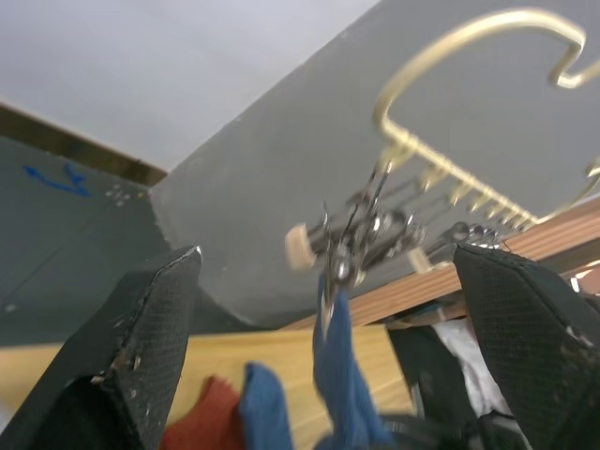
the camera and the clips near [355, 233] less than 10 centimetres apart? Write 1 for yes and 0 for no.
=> 0
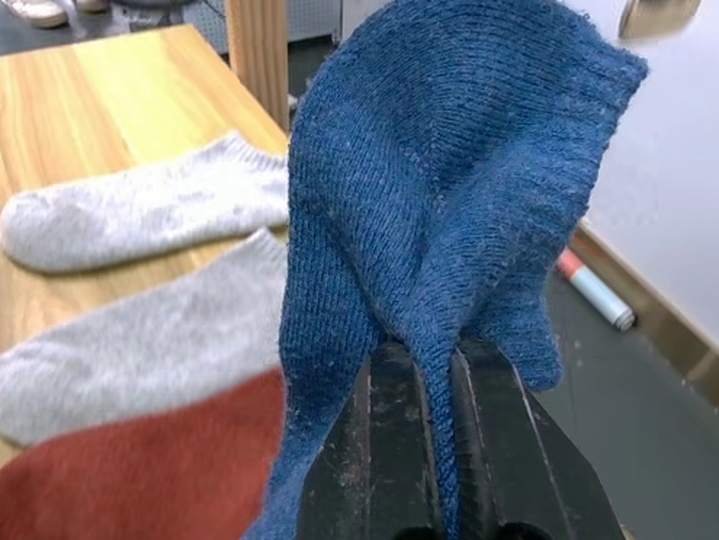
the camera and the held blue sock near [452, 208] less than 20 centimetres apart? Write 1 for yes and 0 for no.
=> 1
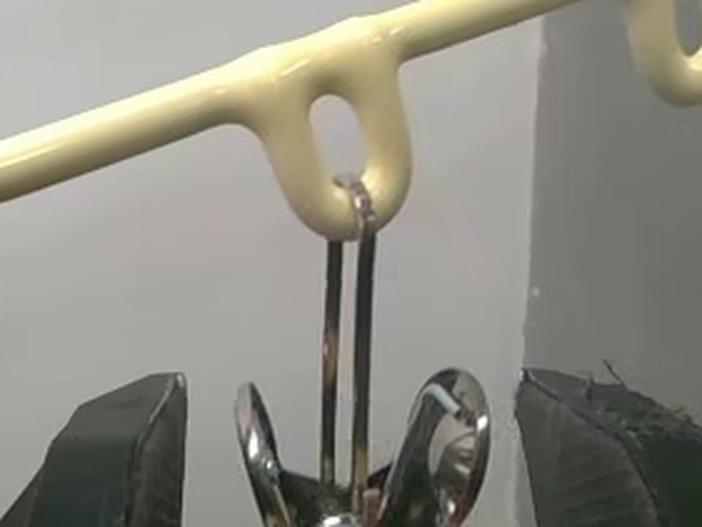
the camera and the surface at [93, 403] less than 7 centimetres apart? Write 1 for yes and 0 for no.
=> 0
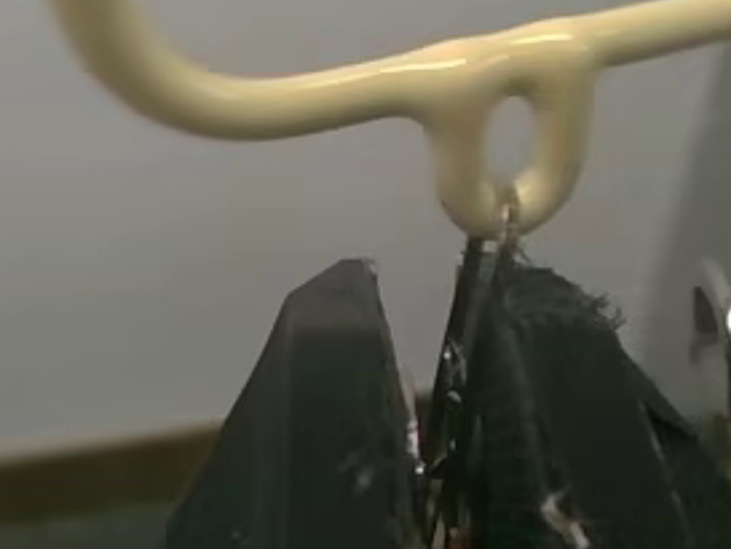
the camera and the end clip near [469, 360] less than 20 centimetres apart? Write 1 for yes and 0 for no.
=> 1
